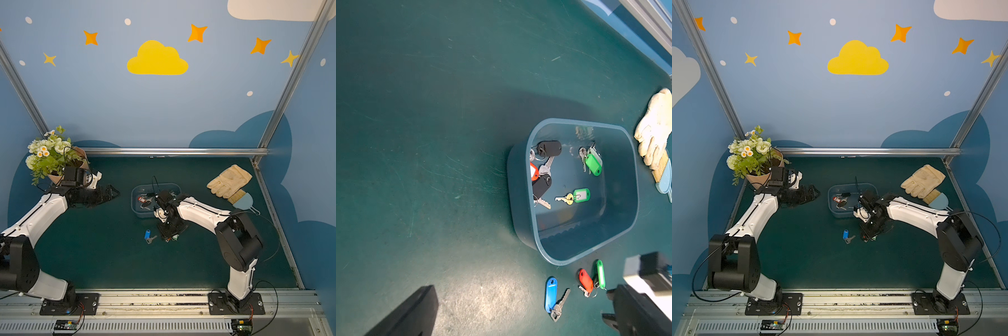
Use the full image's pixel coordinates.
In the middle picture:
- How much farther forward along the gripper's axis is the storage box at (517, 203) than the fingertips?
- Estimated 12.9 centimetres.
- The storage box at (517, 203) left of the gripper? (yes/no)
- Yes.
